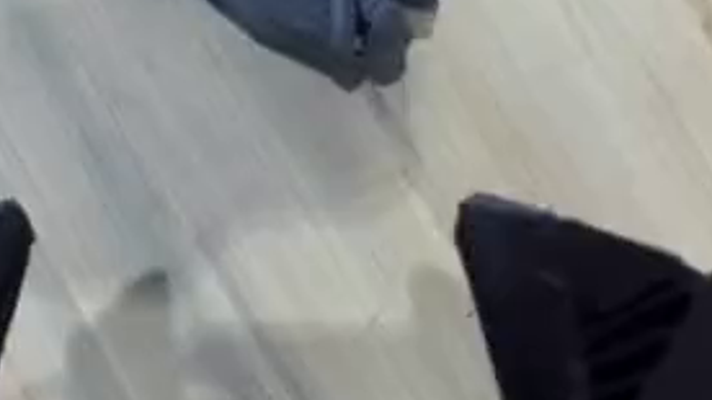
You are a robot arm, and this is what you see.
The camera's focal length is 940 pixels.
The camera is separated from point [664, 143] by 41 cm.
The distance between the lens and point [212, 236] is 38 cm.
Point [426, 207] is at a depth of 39 cm.
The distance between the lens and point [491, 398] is 40 cm.
